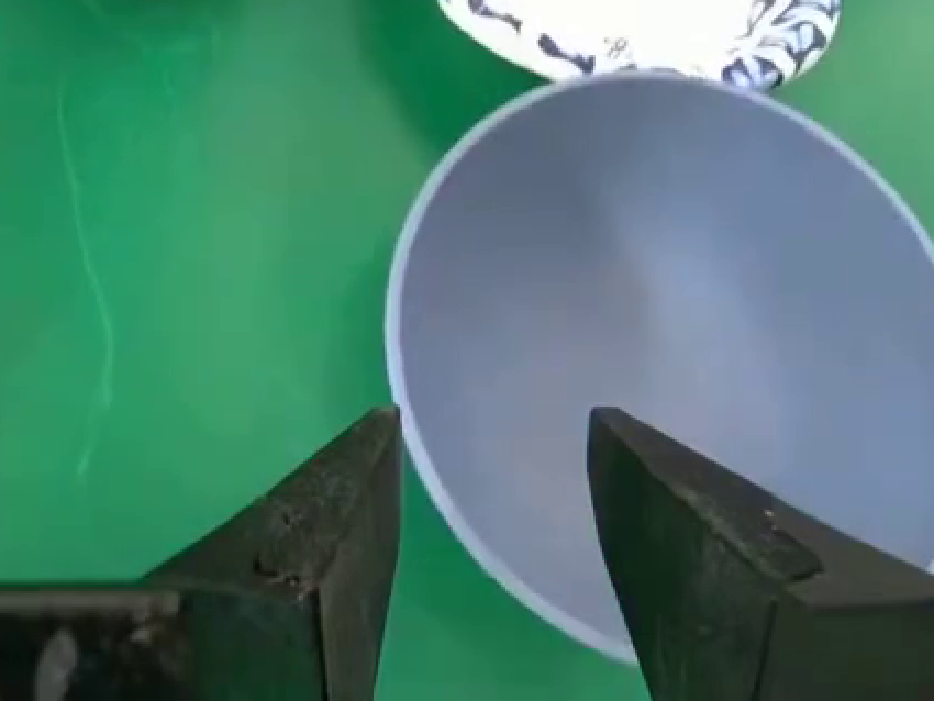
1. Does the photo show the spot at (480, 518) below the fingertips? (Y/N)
Y
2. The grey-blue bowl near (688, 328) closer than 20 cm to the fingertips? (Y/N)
Y
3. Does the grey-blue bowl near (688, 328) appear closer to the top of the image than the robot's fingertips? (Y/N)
Y
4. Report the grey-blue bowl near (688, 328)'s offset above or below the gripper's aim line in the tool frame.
down 2.8 cm
